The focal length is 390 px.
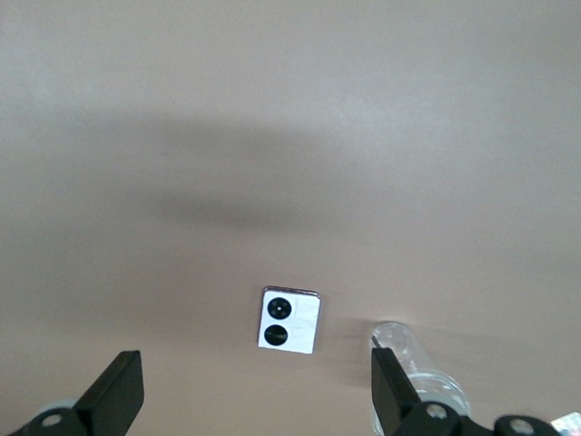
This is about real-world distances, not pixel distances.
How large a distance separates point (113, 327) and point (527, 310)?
0.57m

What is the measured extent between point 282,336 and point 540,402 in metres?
0.37

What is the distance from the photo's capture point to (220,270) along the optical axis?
1.709 ft

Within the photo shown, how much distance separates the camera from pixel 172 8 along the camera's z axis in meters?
0.45

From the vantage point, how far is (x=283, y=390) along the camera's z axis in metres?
0.56

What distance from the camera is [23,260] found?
529 mm

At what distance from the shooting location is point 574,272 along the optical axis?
50.3 centimetres

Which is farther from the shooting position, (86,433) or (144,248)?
(144,248)

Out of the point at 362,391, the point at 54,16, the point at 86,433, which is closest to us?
the point at 86,433

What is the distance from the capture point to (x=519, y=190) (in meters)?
0.48

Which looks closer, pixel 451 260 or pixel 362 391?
pixel 451 260

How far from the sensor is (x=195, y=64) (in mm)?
461

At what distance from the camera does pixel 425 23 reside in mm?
440

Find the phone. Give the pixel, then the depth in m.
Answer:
(291, 320), 0.520 m

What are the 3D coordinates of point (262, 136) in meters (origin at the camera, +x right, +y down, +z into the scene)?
(-0.034, -0.101, 0.477)

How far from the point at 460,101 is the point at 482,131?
45mm

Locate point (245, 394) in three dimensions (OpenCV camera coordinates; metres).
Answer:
(-0.065, 0.256, 0.564)

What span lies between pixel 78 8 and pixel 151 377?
0.50 m
